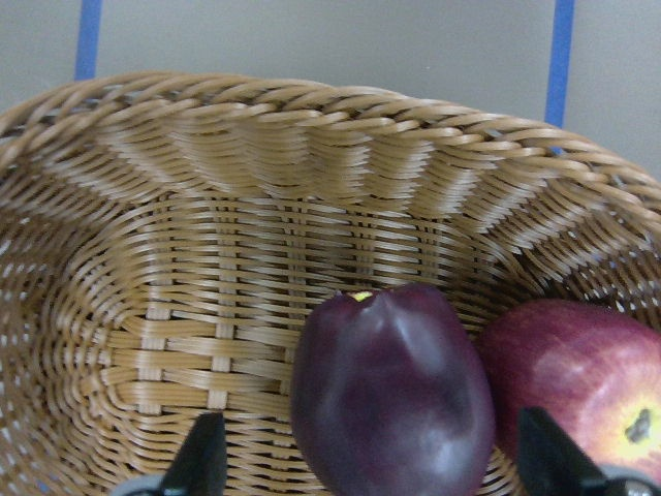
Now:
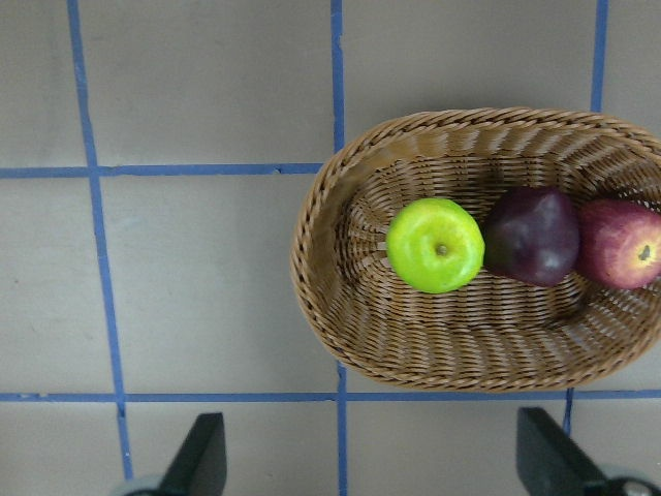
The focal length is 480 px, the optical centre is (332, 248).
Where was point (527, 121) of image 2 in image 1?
[398, 121]
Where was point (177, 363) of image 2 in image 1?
out of view
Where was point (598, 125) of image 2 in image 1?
[550, 152]
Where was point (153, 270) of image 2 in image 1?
out of view
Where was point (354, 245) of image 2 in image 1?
[69, 348]
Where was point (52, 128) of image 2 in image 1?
out of view
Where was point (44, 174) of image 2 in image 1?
out of view
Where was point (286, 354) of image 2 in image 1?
out of view
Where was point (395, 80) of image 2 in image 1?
[194, 50]
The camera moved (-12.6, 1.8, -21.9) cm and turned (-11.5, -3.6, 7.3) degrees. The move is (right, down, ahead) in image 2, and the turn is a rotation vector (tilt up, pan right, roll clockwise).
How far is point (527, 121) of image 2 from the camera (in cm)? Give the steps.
Same point in image 1: (398, 121)
Lens distortion: small
With the camera's turn undone = (398, 121) rotated by (11.5, 3.6, -7.3) degrees = (411, -2)
Parallax in y = -2 - 121 = -123 px
Pixels from centre = -2 - 248 = -250 px
Depth = (focal length * move down - pixels from centre * move ahead) / parallax = (480 * 1.8 - (-250) * (-21.9)) / (-123) = (864 - 5475) / (-123) = -4611 / (-123) = 37.5 cm
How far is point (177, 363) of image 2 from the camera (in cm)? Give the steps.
Same point in image 1: out of view, so can't triangulate
Depth by eye ≈ 50.4 cm
